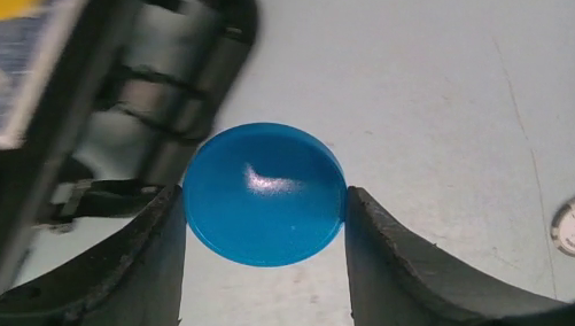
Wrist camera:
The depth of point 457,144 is 0.288 m.
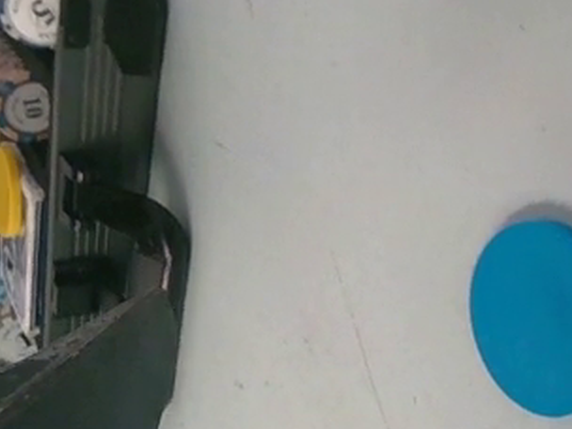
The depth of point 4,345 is 0.520 m.
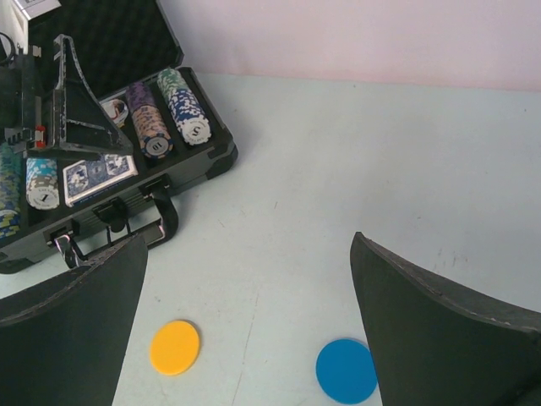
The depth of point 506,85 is 0.468 m.
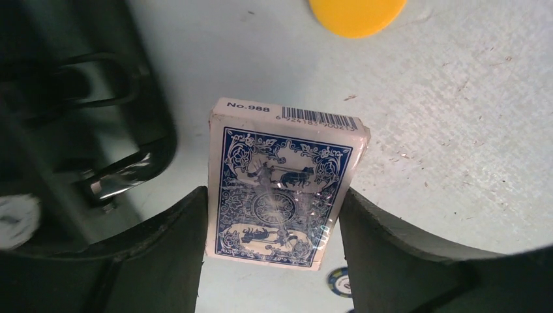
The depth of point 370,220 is 0.095 m.
